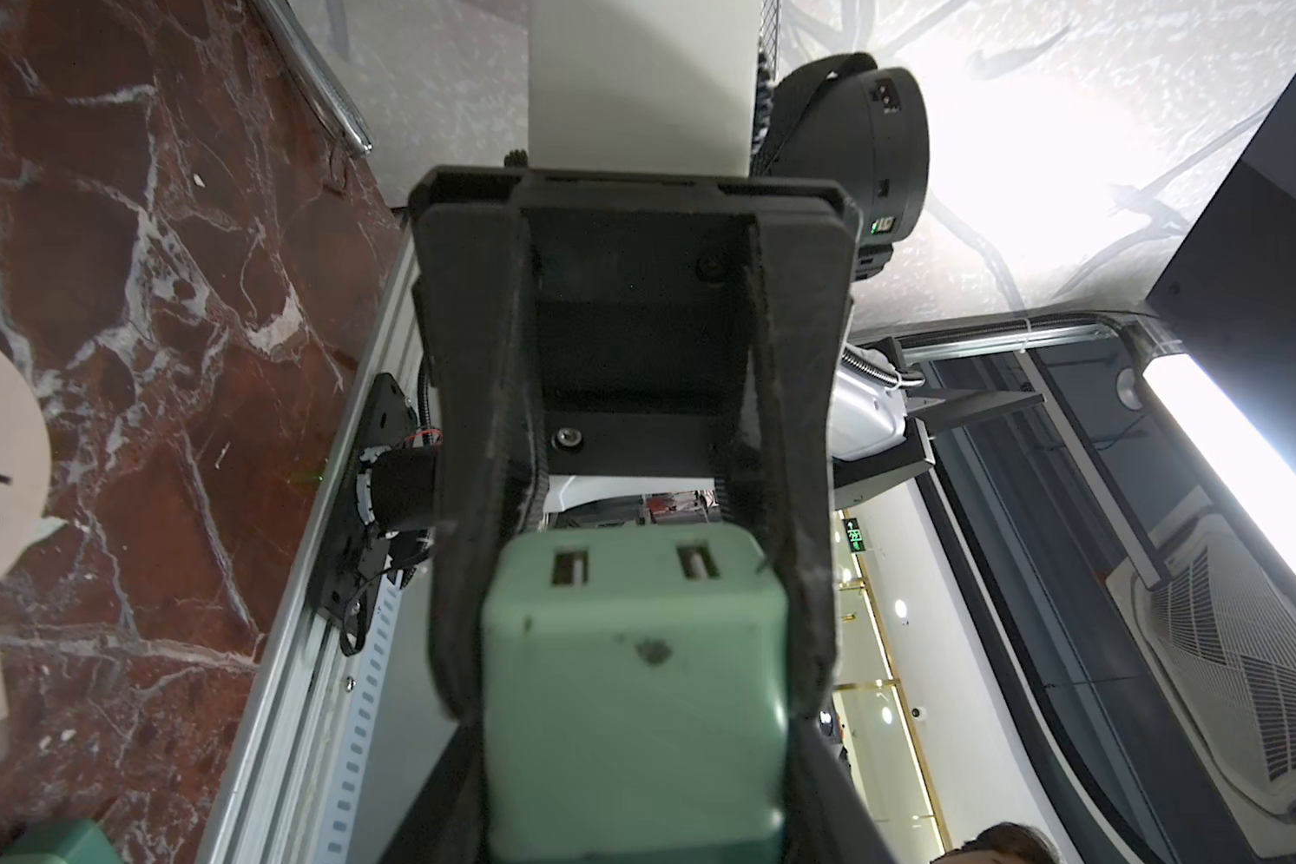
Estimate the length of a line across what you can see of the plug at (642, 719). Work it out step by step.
Physical size ≈ 3.8 cm
Opposite edges: (483, 722), (788, 718)
Size in the image = √((788 − 483)² + (722 − 718)²) = 305 px
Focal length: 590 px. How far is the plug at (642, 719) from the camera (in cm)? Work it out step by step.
Depth = focal length × physical size / size in the image = 590 × 3.8 / 305 = 7.4 cm
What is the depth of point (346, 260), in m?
0.49
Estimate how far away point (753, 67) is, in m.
0.12
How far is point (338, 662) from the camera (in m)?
0.41
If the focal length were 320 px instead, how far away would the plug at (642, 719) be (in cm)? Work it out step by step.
Depth = focal length × physical size / size in the image = 320 × 3.8 / 305 = 4.0 cm
